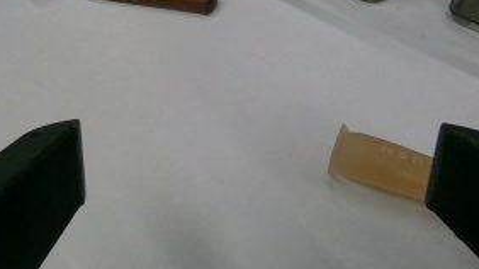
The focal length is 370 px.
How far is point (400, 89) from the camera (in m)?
0.173
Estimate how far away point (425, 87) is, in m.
0.171
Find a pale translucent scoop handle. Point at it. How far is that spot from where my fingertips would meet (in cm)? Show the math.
Where the fingertips would meet: at (246, 127), depth ≈ 11.2 cm
Pale translucent scoop handle: at (377, 160), depth ≈ 13.9 cm
Ahead = object depth - fingertip depth = 13.9 - 11.2 = 2.7 cm
Right of the fingertips ≈ 5.2 cm
Down from the fingertips ≈ 1.4 cm
Straight-line distance = sqrt(ahead^2 + right^2 + down^2) = sqrt(2.7^2 + 5.2^2 + 1.4^2) = 6.0 cm
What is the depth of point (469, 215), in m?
0.078
